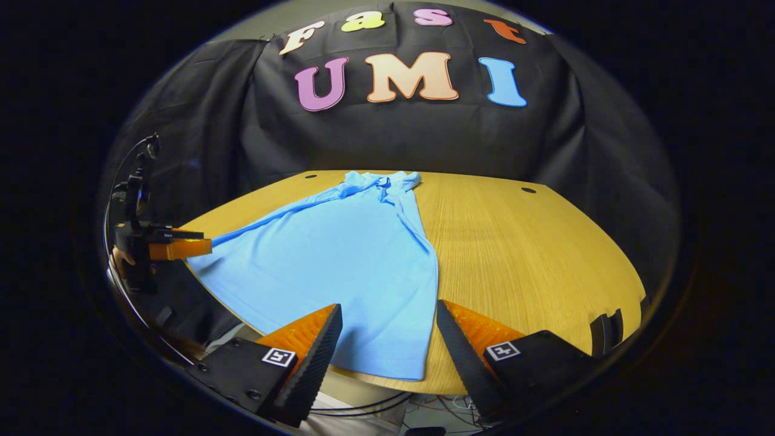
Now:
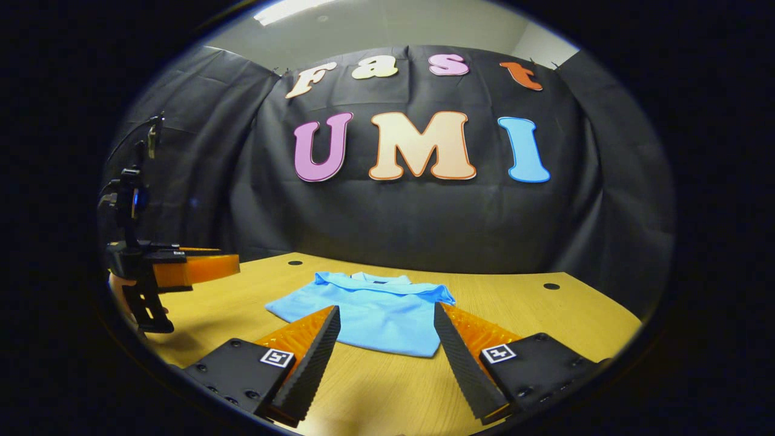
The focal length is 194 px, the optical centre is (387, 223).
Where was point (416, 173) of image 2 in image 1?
[407, 95]
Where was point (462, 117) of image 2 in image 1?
[446, 56]
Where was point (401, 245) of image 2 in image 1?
[399, 152]
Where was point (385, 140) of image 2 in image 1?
[378, 73]
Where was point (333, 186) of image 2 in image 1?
[337, 111]
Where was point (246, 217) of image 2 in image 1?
[260, 152]
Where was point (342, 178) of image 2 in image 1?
[344, 104]
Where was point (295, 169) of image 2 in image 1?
[301, 104]
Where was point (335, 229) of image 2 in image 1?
[343, 145]
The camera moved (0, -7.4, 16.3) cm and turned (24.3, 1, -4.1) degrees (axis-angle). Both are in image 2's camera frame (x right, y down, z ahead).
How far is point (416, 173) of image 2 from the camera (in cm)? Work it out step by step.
Match in image 1: (407, 95)
Lens distortion: too large to triangulate
Depth ≈ 60.6 cm
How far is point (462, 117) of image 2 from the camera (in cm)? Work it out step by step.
Match in image 1: (446, 56)
Lens distortion: too large to triangulate
Depth ≈ 57.1 cm
